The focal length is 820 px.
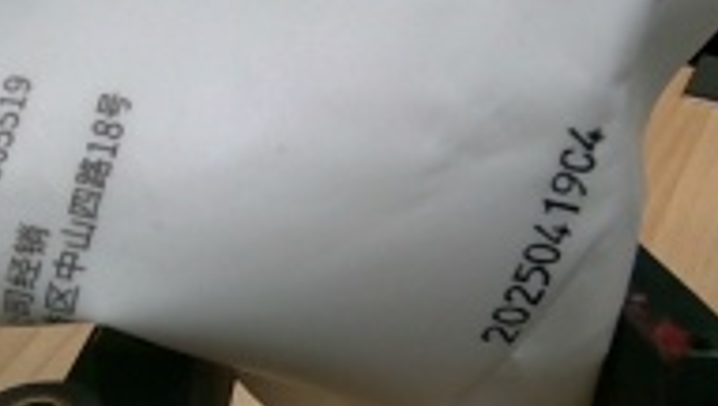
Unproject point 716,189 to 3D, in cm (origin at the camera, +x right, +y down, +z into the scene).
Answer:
(12.4, -0.4, 29.3)

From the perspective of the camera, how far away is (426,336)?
0.208 feet

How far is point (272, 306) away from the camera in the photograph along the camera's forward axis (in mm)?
60

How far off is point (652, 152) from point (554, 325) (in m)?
0.27

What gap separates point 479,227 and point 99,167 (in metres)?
0.03

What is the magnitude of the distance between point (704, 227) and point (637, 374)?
0.22 m

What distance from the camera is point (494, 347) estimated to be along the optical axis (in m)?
0.07

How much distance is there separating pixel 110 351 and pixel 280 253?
20mm

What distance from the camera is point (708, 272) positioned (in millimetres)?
253

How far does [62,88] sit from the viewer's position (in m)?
0.06

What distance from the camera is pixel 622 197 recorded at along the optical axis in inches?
2.56

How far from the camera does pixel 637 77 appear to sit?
0.06 metres

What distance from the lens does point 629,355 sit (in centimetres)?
7.4

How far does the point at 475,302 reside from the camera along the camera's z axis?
0.06m

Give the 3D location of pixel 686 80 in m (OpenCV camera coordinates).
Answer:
(0.142, -0.053, 0.367)

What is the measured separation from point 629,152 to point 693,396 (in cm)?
2.2

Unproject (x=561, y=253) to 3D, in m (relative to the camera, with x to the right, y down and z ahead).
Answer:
(0.015, 0.004, 0.063)
